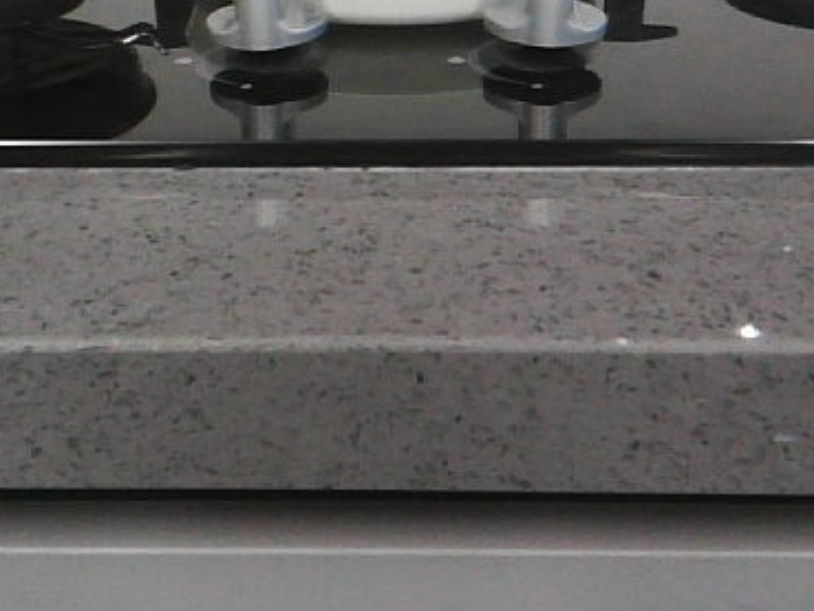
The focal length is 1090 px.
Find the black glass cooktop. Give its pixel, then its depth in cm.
(340, 18), 39.7 cm
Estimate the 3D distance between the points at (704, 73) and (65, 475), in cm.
68.5
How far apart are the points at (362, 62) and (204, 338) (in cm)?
18.6
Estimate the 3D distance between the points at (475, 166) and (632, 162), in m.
0.045
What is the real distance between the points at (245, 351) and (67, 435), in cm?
4.6
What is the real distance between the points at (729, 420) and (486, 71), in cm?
19.0
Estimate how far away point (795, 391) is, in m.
0.235
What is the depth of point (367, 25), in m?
0.399
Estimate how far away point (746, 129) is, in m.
0.856
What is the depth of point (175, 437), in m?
0.242
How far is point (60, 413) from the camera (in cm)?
24.0
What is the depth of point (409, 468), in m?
0.245
